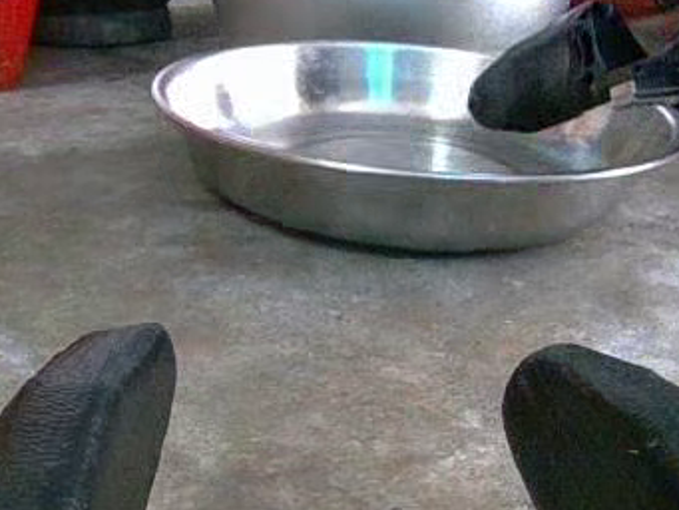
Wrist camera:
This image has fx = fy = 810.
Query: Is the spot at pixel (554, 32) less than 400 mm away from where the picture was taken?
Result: yes
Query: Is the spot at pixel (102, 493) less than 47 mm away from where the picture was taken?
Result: no
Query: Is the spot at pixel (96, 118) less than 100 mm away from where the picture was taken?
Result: no
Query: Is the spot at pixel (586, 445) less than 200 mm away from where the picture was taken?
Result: yes
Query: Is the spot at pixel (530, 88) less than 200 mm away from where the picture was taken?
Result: no
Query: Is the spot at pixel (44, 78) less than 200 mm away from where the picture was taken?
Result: no
